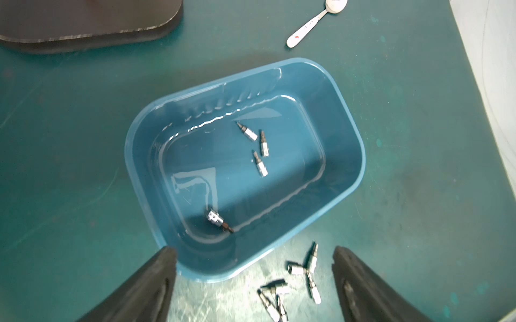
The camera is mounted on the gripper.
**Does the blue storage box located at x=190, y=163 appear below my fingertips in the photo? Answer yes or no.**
No

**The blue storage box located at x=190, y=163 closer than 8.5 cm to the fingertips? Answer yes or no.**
No

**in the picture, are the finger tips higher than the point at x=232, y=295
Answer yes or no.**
Yes

